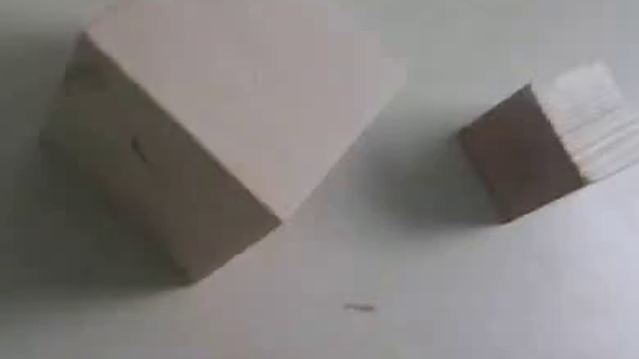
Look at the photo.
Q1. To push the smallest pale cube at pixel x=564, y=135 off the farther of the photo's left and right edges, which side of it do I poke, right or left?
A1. Right

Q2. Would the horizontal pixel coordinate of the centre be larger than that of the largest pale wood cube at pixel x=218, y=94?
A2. Yes

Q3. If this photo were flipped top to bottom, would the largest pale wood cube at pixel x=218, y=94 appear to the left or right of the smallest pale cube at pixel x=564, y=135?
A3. Left

